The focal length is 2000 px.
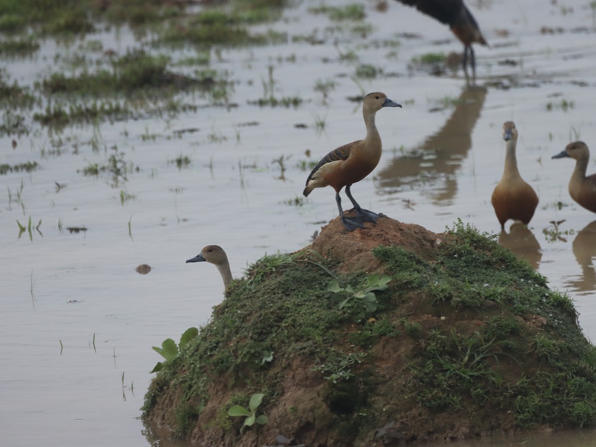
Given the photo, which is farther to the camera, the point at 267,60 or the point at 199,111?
the point at 267,60

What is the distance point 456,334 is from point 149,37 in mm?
35411

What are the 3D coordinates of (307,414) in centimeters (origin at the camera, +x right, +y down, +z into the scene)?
(5, 93, 976)

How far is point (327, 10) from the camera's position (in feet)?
171

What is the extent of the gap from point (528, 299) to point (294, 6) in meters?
43.7

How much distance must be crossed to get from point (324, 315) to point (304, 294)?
50 centimetres

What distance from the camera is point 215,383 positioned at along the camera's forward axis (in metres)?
10.5

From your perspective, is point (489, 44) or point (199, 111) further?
point (489, 44)

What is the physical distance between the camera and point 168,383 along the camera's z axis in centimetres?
1113

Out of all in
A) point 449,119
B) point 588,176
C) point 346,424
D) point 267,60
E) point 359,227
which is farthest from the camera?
point 267,60

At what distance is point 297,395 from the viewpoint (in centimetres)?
991

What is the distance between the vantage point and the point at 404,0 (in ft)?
120

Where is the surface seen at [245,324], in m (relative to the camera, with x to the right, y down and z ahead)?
(-0.28, 0.54, 10.71)

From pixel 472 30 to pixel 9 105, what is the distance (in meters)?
8.63

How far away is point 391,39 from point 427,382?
115 feet

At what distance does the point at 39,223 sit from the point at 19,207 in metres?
2.43

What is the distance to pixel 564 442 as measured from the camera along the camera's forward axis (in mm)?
9758

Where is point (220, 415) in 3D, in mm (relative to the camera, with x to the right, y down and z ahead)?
(-393, 971, 10120)

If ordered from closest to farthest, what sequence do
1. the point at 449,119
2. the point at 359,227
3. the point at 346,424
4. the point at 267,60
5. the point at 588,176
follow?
1. the point at 346,424
2. the point at 359,227
3. the point at 588,176
4. the point at 449,119
5. the point at 267,60

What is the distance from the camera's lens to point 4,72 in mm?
36972

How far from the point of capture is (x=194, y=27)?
45.6 metres

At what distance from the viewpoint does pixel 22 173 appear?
77.6ft

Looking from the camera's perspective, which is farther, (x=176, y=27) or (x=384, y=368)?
(x=176, y=27)
